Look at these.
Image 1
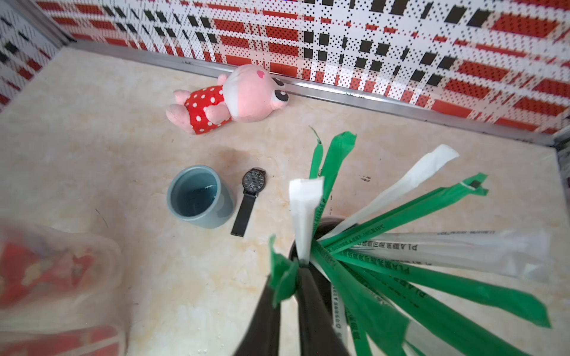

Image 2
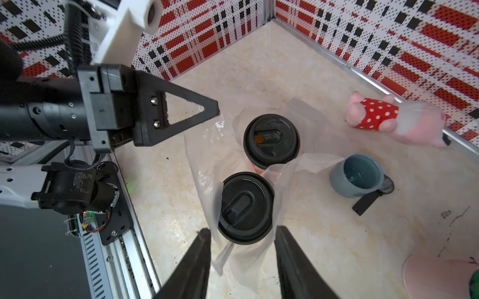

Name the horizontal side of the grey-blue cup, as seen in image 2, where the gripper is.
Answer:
left
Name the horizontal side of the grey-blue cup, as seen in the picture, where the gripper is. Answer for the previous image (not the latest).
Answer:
right
